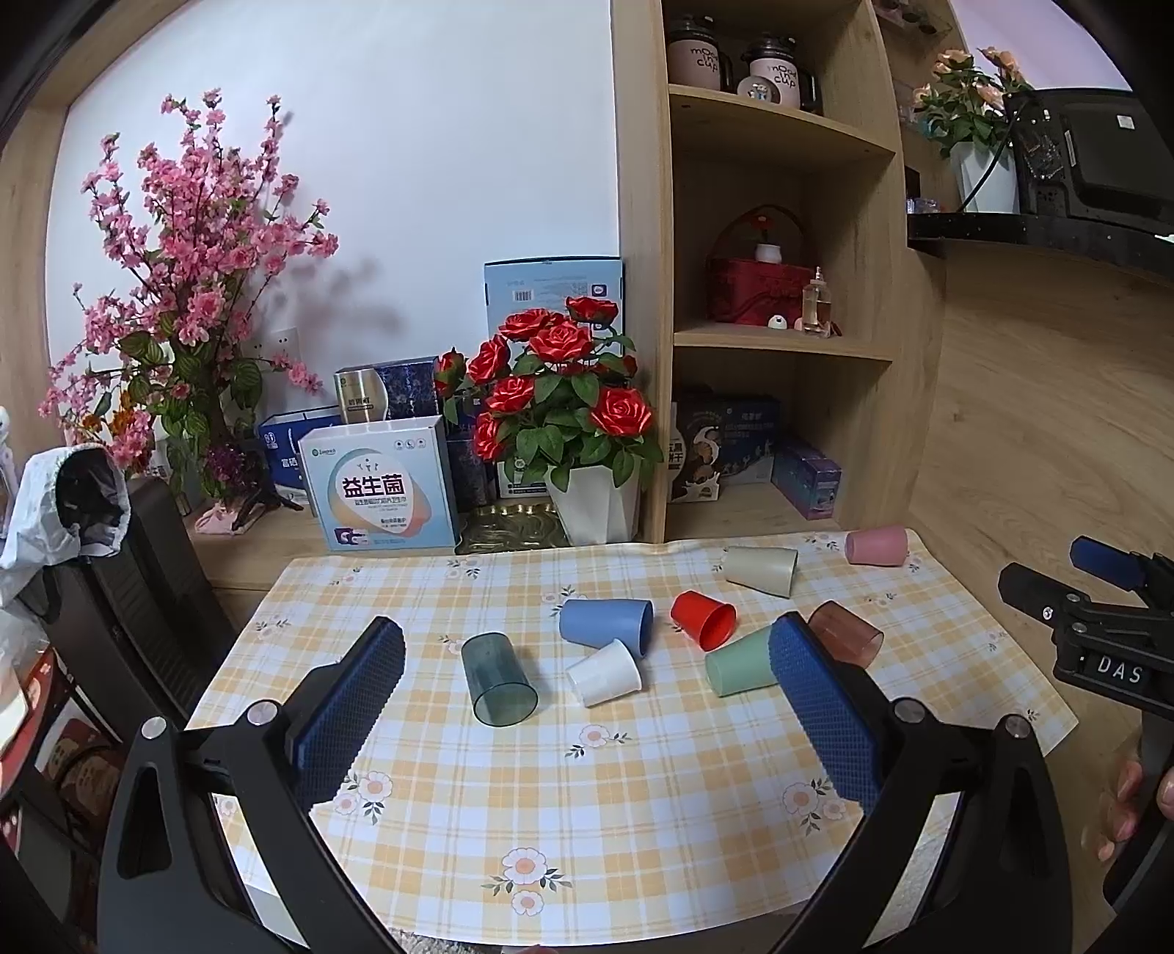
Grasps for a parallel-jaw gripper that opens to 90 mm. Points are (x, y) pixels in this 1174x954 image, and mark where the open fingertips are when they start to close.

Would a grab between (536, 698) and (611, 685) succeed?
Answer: No

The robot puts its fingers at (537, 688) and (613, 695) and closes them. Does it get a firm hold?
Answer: No

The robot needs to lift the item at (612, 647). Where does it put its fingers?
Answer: [[586, 652], [625, 702]]

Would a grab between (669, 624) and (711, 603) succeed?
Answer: Yes

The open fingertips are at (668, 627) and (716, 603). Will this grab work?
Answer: Yes

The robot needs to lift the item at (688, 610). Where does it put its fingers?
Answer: [[671, 601], [712, 638]]

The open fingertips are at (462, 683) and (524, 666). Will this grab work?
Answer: Yes

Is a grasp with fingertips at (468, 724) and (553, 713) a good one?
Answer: No

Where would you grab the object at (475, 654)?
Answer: [[459, 685], [529, 668]]

